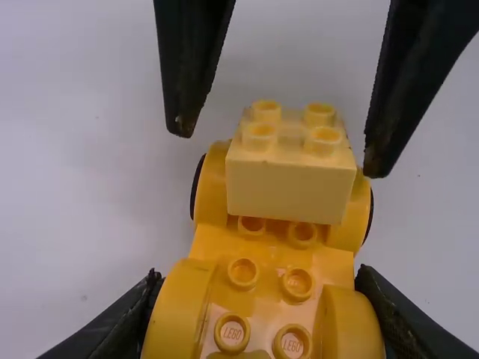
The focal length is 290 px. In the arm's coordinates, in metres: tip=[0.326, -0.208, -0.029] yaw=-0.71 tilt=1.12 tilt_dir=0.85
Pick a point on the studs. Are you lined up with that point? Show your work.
Studs: pixel (233, 333)
Where the gripper would land if it went straight down: (247, 288)
Gap right in the picture ≈ -0.004 m
Gap up in the picture ≈ -0.015 m
Picture right, in the arm's axes = (cos(yaw), sin(yaw)) = (cos(-0.71), sin(-0.71)) = (0.758, -0.652)
Picture up, in the arm's axes = (-sin(yaw), cos(yaw)) = (0.652, 0.758)
Move = gap right * picture right + gap up * picture up = -0.004 * (0.758, -0.652) + (-0.015) * (0.652, 0.758) = (-0.013, -0.009) m
New position = tip + move = (0.326, -0.208) + (-0.013, -0.009) = (0.313, -0.217) m
Length of the move = sqrt((-0.013)^2 + (-0.009)^2) = 0.016 m
Lined up (within 0.02 m)? 0.016 < 0.02, so yes
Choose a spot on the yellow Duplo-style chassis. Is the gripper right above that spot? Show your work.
Yellow Duplo-style chassis: pixel (285, 258)
Where the gripper would land if it went straight down: (247, 288)
Gap right in the picture ≈ 0.012 m
Gap up in the picture ≈ 0.006 m
Picture right, in the arm's axes = (cos(yaw), sin(yaw)) = (cos(-0.71), sin(-0.71)) = (0.758, -0.652)
Picture up, in the arm's axes = (-sin(yaw), cos(yaw)) = (0.652, 0.758)
Move = gap right * picture right + gap up * picture up = 0.012 * (0.758, -0.652) + 0.006 * (0.652, 0.758) = (0.013, -0.003) m
New position = tip + move = (0.326, -0.208) + (0.013, -0.003) = (0.339, -0.211) m
Length of the move = sqrt(0.013^2 + (-0.003)^2) = 0.013 m
Lined up (within 0.02 m)? 0.013 < 0.02, so yes
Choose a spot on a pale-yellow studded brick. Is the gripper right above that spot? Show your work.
Pale-yellow studded brick: pixel (290, 184)
Where the gripper would land if it went straight down: (247, 288)
Gap right in the picture ≈ 0.011 m
Gap up in the picture ≈ 0.016 m
Picture right, in the arm's axes = (cos(yaw), sin(yaw)) = (cos(-0.71), sin(-0.71)) = (0.758, -0.652)
Picture up, in the arm's axes = (-sin(yaw), cos(yaw)) = (0.652, 0.758)
Move = gap right * picture right + gap up * picture up = 0.011 * (0.758, -0.652) + 0.016 * (0.652, 0.758) = (0.019, 0.005) m
New position = tip + move = (0.326, -0.208) + (0.019, 0.005) = (0.345, -0.203) m
Length of the move = sqrt(0.019^2 + 0.005^2) = 0.01965 m
Lined up (within 0.02 m)? 0.01965 < 0.02, so yes
